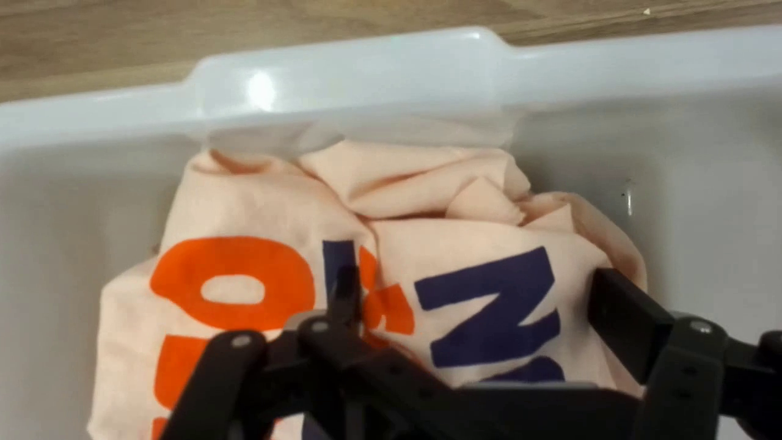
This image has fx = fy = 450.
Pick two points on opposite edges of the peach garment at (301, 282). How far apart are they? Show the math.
Actual span ≈ 19.3 cm
Endpoints: (101, 302), (637, 251)
Span in pixels = sqrt((637 - 101)^2 + (302 - 251)^2) = 538 px
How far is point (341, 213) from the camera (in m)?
0.147
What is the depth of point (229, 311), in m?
0.156
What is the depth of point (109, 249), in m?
0.189
